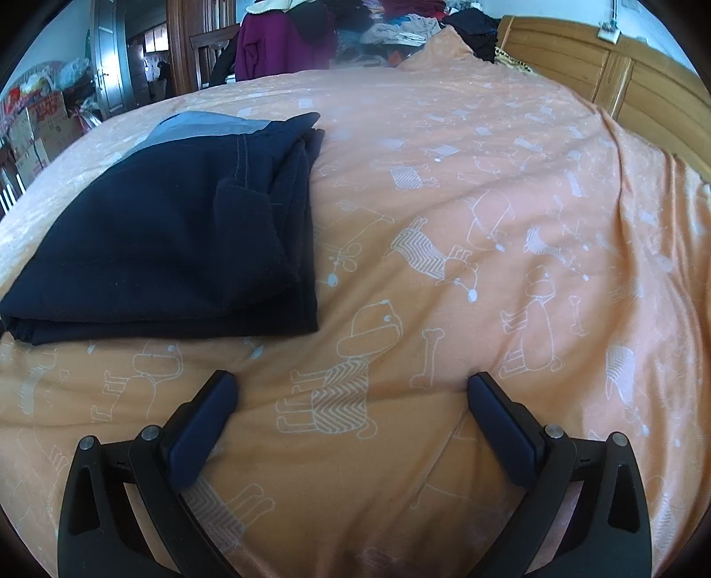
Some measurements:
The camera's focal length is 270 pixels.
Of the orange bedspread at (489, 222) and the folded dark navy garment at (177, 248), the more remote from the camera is the orange bedspread.
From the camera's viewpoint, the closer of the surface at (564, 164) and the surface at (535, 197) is the surface at (535, 197).
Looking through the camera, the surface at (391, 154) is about 0.22 m away.
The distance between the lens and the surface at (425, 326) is 0.11 m.
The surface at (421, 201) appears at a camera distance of 0.17 m.
